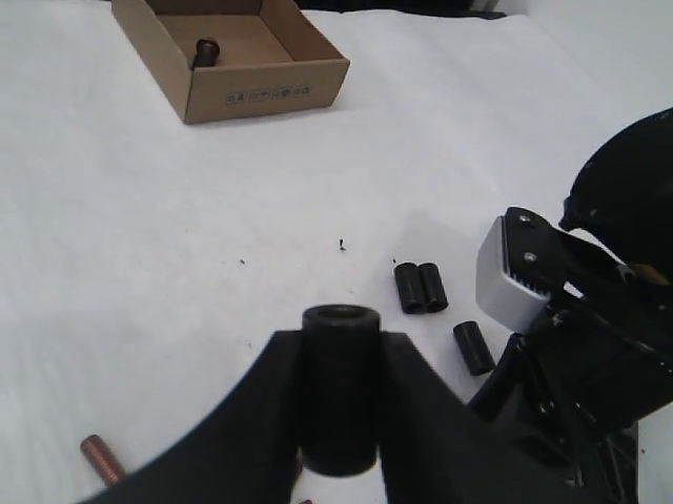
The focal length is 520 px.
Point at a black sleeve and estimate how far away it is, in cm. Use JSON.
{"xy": [341, 395], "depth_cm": 10.6}
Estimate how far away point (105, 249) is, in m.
0.307
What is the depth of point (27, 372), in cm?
25.1
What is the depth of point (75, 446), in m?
0.239
